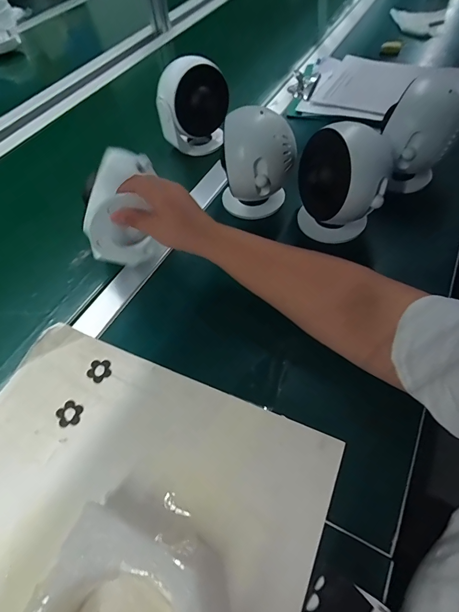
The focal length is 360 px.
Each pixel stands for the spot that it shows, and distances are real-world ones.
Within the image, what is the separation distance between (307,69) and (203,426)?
80.7 centimetres

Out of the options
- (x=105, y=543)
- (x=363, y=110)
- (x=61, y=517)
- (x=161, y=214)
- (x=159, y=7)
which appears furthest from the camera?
(x=159, y=7)

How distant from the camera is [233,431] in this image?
1.132 ft

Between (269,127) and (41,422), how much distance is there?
41.9 centimetres

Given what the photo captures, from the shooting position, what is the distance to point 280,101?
749mm

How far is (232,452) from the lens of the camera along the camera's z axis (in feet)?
1.090

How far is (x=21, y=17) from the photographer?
118.6 cm

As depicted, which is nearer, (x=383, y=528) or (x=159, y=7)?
(x=383, y=528)

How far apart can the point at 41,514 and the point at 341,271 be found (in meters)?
0.351

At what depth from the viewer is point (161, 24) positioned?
99.1cm

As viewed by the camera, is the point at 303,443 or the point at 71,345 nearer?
the point at 303,443

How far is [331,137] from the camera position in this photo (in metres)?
0.404

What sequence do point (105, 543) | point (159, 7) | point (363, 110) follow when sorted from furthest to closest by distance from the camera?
point (159, 7)
point (363, 110)
point (105, 543)

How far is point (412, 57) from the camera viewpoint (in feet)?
2.897

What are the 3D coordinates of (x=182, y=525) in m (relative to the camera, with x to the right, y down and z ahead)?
(-0.039, 0.184, 0.299)

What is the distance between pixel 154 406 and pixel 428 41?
98.7 cm

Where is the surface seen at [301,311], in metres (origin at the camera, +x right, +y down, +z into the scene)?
(0.076, 0.006, 0.377)

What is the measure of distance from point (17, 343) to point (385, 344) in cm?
41.3

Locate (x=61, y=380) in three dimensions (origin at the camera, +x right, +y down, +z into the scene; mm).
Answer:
(-182, 81, 386)

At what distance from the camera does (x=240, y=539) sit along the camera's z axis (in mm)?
292

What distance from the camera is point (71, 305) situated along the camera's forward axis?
0.454 metres

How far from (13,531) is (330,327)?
1.122 ft

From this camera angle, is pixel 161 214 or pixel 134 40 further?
pixel 134 40
